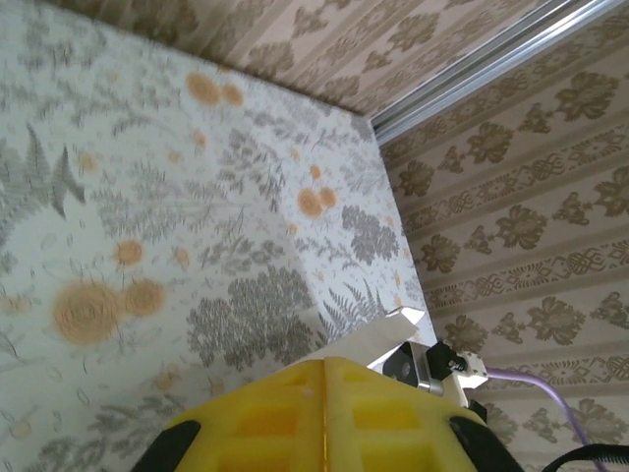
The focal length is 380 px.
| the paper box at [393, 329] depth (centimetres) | 31.4 |
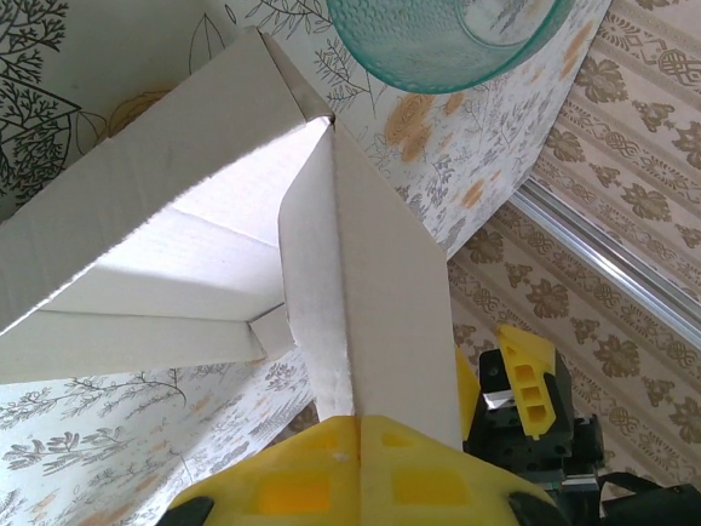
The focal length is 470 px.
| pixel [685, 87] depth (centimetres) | 46.4 |
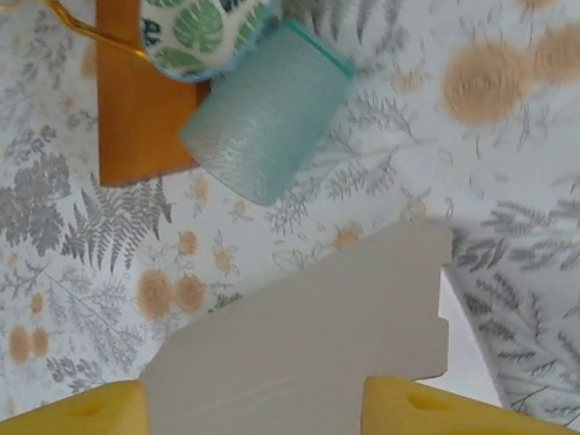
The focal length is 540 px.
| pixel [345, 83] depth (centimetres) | 32.4 |
